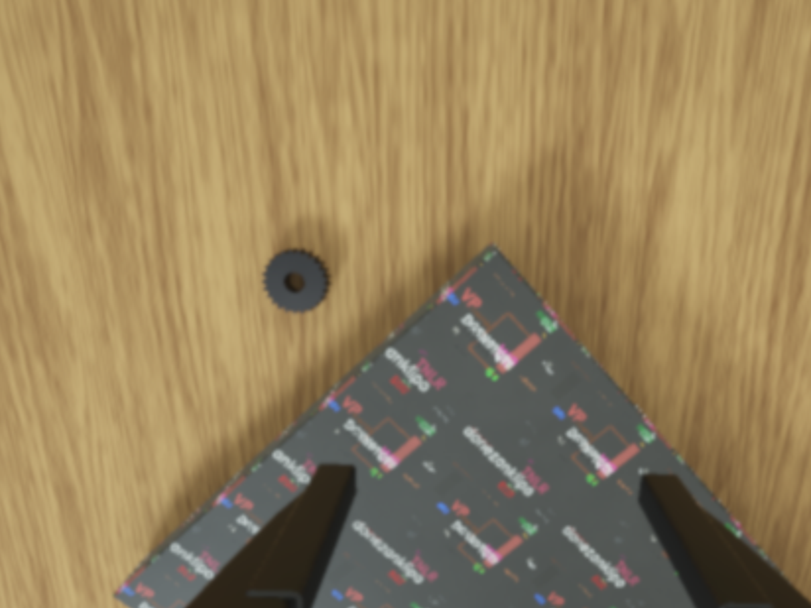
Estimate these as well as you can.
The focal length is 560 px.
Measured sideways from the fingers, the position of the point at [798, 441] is 11.9 centimetres right.
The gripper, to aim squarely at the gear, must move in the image up.
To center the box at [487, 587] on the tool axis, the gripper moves 0.0 centimetres left and 7.6 centimetres down.
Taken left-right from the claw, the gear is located 6.8 centimetres left.
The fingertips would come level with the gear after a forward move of 7.3 centimetres.
